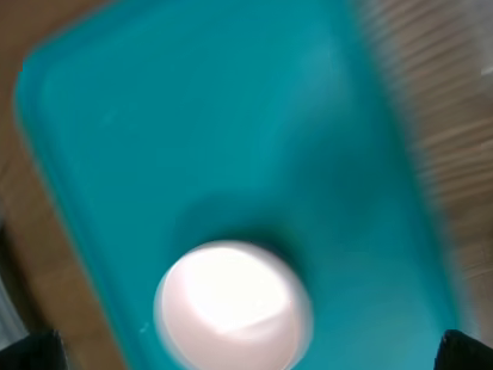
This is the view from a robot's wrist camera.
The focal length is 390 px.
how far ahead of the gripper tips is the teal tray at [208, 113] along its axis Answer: About 0.257 metres
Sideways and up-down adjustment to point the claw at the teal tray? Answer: Left: 0.036 metres, up: 0.008 metres
